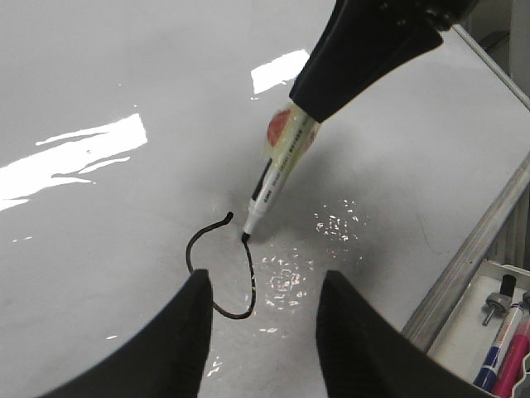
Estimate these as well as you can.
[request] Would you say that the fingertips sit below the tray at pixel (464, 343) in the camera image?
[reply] No.
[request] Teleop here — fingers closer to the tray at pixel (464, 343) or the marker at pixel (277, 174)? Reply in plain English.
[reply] Pretty sure it's the marker.
